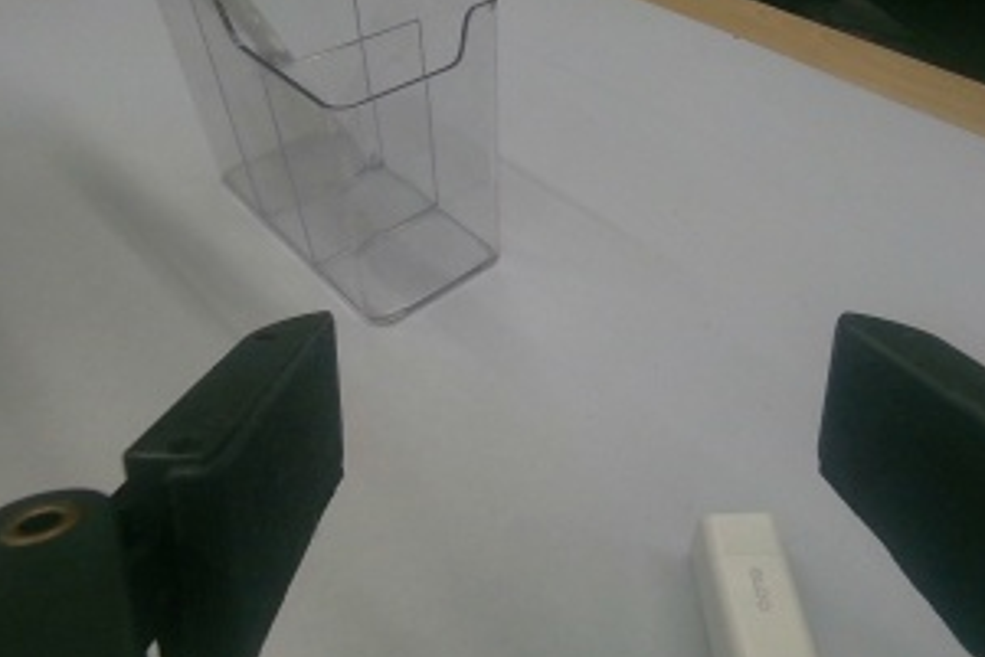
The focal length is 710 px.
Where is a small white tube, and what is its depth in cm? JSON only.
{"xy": [754, 622], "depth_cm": 16.1}
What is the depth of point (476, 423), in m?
0.225
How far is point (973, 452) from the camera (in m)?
0.072
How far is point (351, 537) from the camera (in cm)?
19.7
